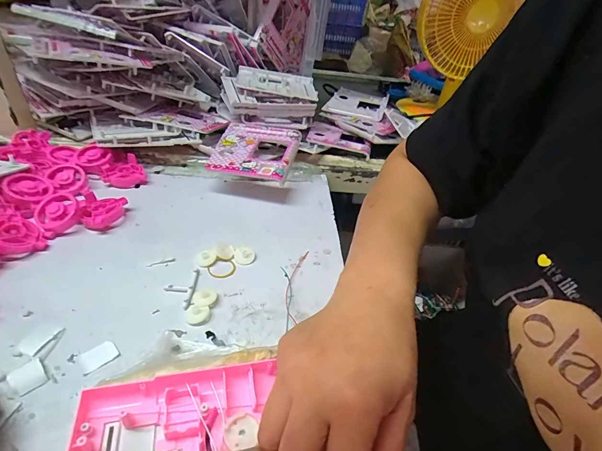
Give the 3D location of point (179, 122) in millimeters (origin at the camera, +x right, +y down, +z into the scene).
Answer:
(-190, -163, 539)

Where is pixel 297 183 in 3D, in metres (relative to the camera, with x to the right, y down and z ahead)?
(-0.005, -0.065, 0.528)

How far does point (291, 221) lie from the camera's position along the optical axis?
0.46 metres

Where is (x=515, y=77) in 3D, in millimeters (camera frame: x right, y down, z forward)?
(148, -102, 237)

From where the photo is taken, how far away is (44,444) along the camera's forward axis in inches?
9.33

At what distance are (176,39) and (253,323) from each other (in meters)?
0.53

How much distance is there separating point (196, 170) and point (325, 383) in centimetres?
42.5

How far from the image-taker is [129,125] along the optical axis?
54.0 cm

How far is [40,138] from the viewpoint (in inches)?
19.61

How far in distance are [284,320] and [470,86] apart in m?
0.26

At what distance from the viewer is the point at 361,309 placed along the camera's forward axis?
0.22m

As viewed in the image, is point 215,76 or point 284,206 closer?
point 284,206

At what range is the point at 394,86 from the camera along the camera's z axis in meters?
0.94

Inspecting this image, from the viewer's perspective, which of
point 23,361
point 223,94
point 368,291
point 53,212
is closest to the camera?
point 368,291

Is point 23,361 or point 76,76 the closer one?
point 23,361

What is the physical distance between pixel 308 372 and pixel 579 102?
21.7cm

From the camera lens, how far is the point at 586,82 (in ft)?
0.63

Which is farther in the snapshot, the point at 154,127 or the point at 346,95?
the point at 346,95

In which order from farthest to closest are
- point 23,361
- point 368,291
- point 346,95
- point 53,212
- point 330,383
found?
point 346,95, point 53,212, point 23,361, point 368,291, point 330,383

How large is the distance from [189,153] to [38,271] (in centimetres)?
26.1

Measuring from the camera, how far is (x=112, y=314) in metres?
0.32

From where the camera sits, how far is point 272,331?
0.32m

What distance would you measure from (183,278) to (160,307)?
0.04 metres
